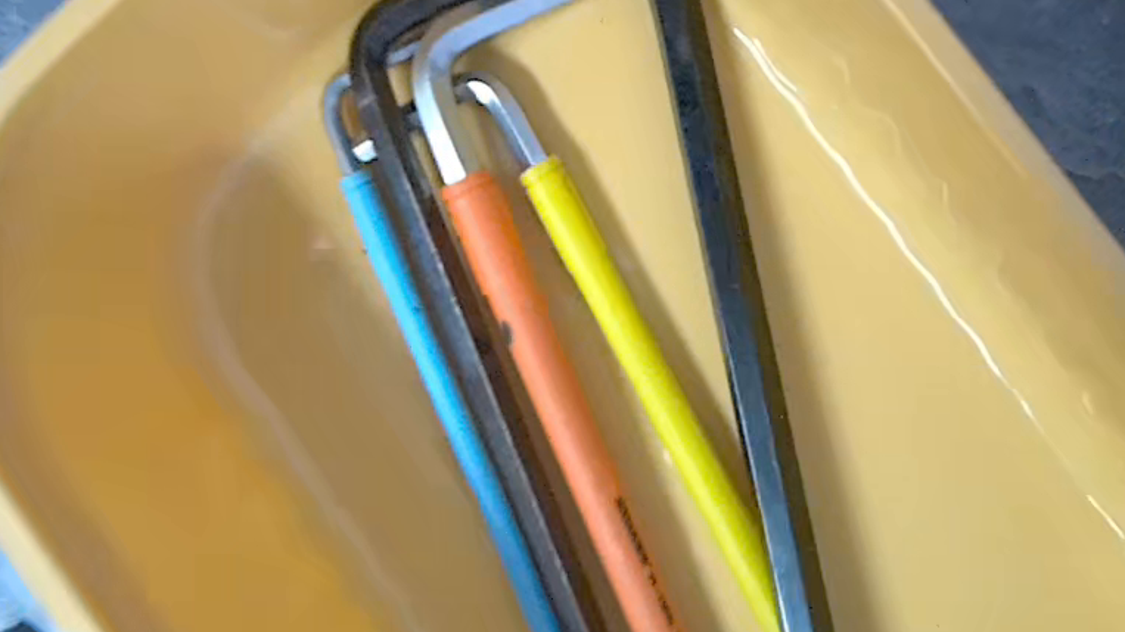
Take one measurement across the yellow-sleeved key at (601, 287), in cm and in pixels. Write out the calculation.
Physical span ~ 11.9 cm
Edges: (487, 80), (775, 601)
Span in the image = sqrt((775 - 487)**2 + (601 - 80)**2) = 595 px
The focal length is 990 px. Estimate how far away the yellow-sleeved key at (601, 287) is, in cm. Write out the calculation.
Distance from the camera = focal length * physical span / span in the image = 990 * 11.9 / 595 = 19.8 cm
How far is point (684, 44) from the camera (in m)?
0.208
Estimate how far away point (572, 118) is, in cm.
22.0
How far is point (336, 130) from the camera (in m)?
0.213
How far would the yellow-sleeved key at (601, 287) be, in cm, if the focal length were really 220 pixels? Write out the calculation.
Distance from the camera = focal length * physical span / span in the image = 220 * 11.9 / 595 = 4.4 cm
